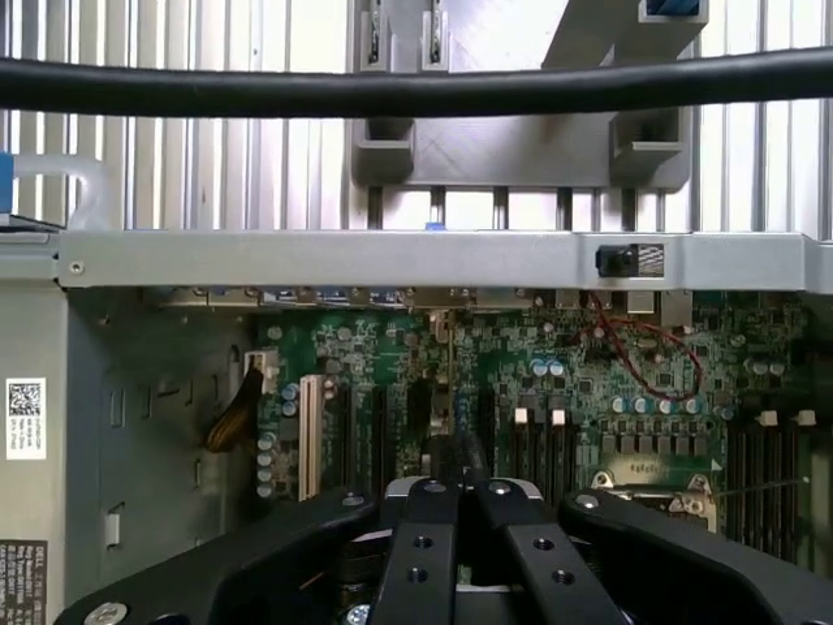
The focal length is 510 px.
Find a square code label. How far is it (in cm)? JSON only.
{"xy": [24, 399], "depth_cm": 15.8}
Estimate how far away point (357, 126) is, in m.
0.291
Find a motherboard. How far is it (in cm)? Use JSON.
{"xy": [586, 391], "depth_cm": 29.8}
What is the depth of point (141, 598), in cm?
7.4
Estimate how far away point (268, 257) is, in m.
0.152
